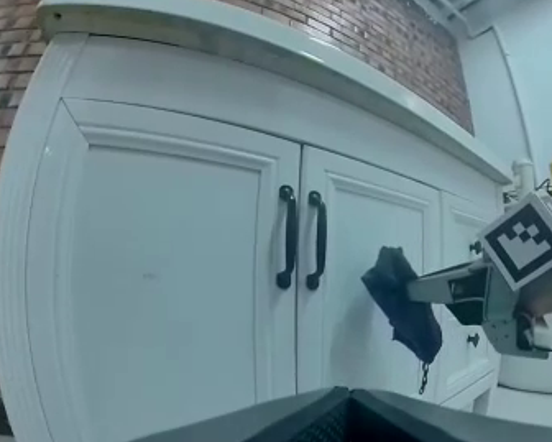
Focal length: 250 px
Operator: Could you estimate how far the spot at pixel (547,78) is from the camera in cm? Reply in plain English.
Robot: Roughly 95.2 cm from the viewpoint.
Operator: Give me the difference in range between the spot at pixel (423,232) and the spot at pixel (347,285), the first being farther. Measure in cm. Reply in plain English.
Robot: It's 6.6 cm deeper.
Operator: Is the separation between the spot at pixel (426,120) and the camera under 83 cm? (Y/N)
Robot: Y
